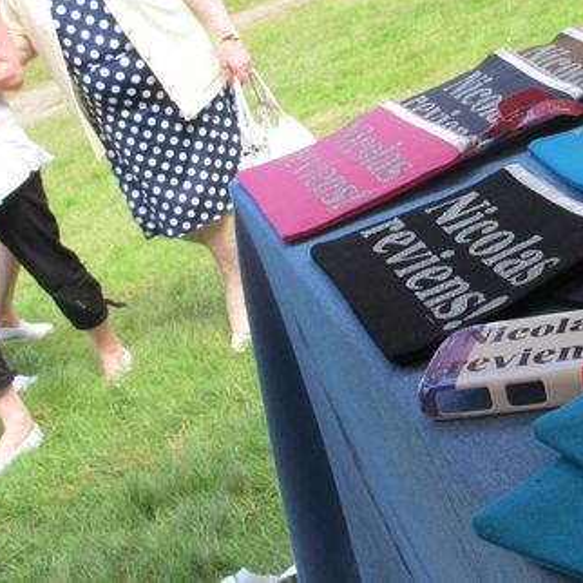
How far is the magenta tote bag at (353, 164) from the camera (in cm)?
175.8
